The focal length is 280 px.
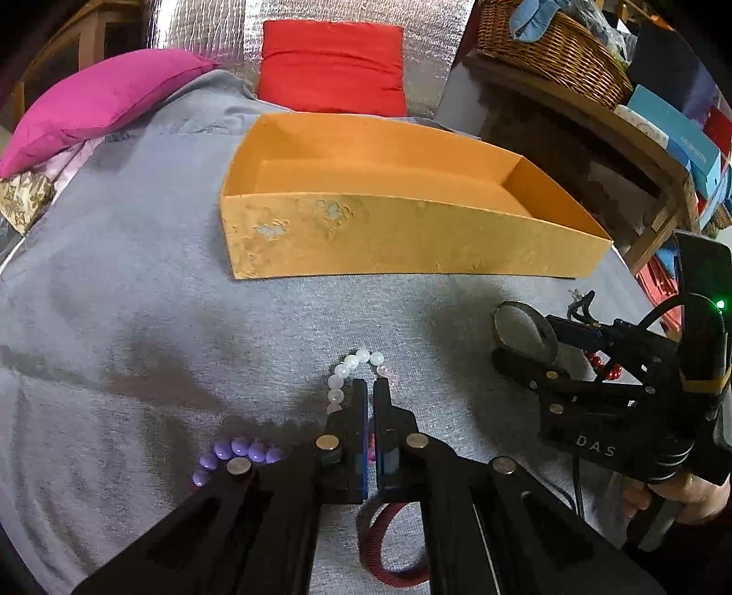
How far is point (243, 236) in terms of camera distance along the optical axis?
0.466ft

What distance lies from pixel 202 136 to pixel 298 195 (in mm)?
345

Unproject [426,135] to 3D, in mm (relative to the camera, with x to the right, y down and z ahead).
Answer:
(74, -218, 287)

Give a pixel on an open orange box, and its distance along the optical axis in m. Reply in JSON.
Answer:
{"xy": [412, 243], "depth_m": 0.174}

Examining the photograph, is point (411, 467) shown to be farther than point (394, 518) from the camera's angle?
No

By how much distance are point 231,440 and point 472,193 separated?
1.146ft

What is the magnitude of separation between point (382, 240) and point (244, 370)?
0.109 metres

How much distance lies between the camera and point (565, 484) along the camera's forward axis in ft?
0.393

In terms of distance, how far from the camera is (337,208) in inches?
5.57

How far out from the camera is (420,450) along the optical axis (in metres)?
0.073

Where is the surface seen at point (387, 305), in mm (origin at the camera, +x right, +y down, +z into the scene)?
(14, -5, 180)

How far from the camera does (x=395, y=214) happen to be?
152 millimetres

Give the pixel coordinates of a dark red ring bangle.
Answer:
[389,549]

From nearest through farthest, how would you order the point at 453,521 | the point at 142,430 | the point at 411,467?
the point at 453,521
the point at 411,467
the point at 142,430

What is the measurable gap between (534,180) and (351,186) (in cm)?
26.5

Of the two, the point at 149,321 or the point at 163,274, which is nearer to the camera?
the point at 149,321

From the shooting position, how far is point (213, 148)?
0.293m

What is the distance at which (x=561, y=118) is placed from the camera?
60.0 cm

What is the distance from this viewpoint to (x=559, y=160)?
677mm
